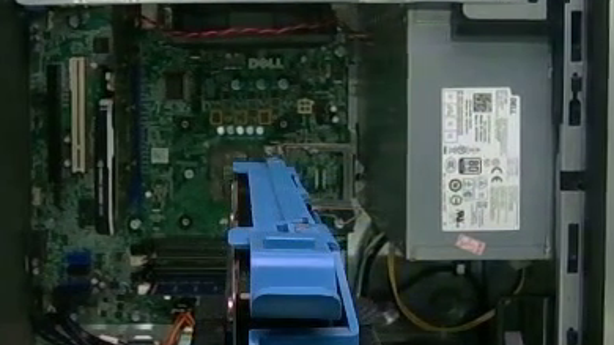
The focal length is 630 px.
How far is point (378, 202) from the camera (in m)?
0.408
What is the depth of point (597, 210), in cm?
32.4
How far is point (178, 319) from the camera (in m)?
0.453
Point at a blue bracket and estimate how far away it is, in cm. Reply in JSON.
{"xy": [303, 331], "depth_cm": 12.4}
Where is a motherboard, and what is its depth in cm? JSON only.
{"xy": [148, 101], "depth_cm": 47.7}
